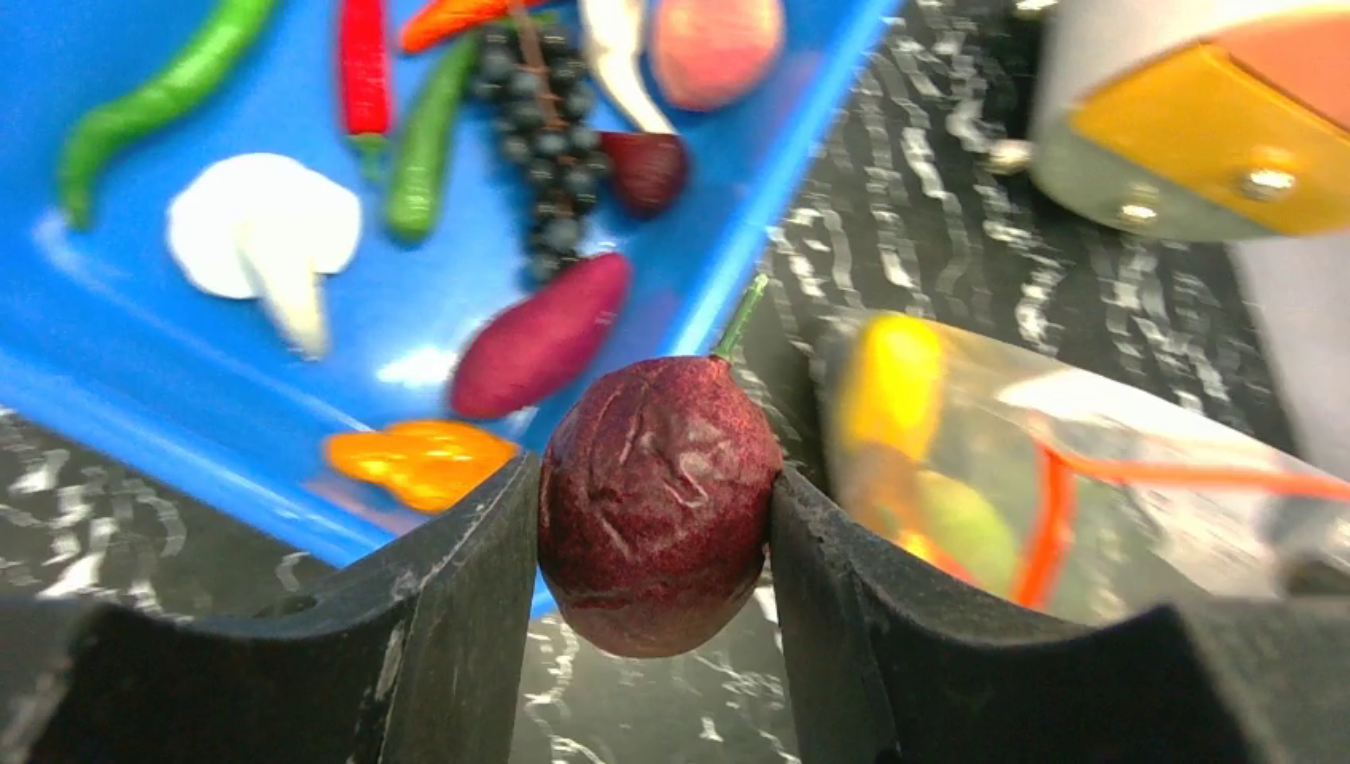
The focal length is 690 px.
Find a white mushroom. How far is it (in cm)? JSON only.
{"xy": [265, 218], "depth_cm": 32.5}
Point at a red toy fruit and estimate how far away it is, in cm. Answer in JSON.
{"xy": [663, 457], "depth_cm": 12.6}
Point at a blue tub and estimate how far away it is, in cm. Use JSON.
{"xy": [152, 366], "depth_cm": 27.5}
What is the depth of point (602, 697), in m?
0.394
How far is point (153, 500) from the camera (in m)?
0.326
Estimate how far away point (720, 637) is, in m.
0.419
